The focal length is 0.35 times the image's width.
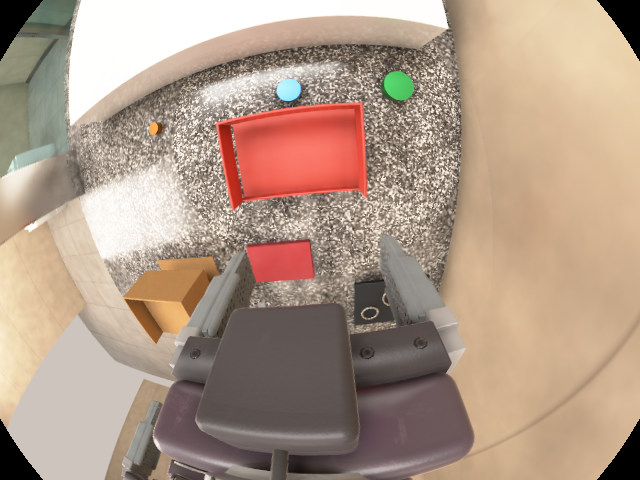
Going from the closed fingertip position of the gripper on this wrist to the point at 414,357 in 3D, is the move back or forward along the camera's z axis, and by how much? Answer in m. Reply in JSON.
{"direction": "back", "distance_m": 0.101}

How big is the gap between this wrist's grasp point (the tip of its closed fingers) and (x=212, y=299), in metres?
0.076

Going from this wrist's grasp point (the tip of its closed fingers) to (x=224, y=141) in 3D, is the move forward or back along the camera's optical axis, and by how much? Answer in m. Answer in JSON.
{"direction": "forward", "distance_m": 0.049}

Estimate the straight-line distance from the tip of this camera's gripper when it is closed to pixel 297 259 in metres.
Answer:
0.164

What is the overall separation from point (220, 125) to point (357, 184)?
0.177 m

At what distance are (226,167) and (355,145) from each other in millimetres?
151

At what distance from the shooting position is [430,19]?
0.116m

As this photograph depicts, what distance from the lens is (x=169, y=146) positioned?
246 mm

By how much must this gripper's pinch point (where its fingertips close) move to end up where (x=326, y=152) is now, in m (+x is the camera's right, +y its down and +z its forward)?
(0.012, -0.120, 0.094)

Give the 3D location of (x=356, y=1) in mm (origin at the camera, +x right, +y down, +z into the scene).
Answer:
(33, -217, 114)

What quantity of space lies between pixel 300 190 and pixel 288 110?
0.103 meters

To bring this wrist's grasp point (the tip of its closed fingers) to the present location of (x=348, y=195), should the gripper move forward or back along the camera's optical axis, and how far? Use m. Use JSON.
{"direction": "forward", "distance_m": 0.129}

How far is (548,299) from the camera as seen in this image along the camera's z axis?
119mm

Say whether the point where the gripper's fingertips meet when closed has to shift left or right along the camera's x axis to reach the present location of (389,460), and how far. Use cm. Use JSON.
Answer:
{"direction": "right", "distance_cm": 2.0}

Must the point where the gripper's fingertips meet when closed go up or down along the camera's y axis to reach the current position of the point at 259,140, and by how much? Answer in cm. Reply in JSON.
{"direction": "up", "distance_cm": 13.6}

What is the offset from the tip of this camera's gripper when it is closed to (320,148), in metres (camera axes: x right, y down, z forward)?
(0.005, -0.124, 0.091)

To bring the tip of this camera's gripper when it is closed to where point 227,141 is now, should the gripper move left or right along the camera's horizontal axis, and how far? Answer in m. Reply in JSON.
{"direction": "left", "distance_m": 0.099}

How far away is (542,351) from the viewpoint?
4.48 inches

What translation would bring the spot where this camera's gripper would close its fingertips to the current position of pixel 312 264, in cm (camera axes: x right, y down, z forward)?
(-0.7, 2.1, 16.6)

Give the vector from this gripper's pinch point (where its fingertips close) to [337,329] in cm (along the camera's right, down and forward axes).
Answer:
(0.8, 0.5, -11.1)
